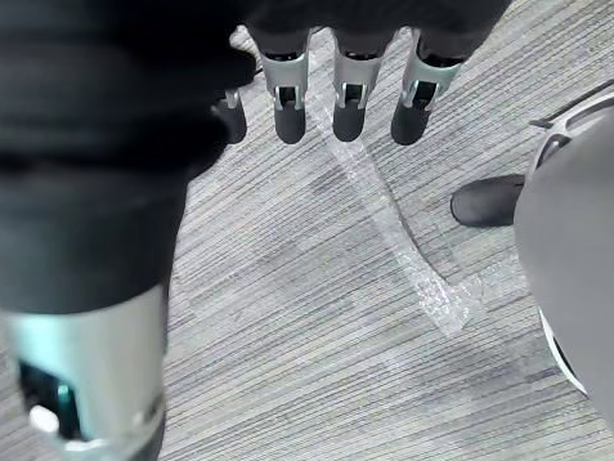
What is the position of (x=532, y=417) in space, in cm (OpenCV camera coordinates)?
(31.1, 25.9, 56.8)

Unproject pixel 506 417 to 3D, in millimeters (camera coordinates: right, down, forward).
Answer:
(281, 264, 578)

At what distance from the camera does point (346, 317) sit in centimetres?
63.9

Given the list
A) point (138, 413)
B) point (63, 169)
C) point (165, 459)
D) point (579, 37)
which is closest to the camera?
point (63, 169)

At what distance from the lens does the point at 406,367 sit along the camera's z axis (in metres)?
0.616

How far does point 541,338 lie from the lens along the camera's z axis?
56.0 centimetres

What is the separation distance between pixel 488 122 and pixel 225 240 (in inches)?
17.86

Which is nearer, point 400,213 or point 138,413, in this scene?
point 138,413

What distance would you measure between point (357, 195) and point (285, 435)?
43.1cm

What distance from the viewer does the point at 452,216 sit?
58.4 centimetres

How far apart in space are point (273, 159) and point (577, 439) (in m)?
0.590

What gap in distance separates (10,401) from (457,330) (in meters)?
0.983

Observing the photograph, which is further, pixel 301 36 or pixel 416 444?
pixel 416 444

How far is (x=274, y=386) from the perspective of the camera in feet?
2.247

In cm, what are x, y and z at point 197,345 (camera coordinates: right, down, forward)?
(-20.5, 21.5, 72.6)

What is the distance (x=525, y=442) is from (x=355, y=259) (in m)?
0.342

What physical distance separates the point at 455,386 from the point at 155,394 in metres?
0.609

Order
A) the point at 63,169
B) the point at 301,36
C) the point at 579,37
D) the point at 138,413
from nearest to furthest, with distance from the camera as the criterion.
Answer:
the point at 63,169
the point at 138,413
the point at 301,36
the point at 579,37

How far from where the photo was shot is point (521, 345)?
568mm

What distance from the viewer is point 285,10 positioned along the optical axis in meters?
0.078

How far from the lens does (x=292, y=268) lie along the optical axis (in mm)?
660

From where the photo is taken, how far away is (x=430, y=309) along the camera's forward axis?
0.601 meters

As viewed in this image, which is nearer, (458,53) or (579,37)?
(458,53)
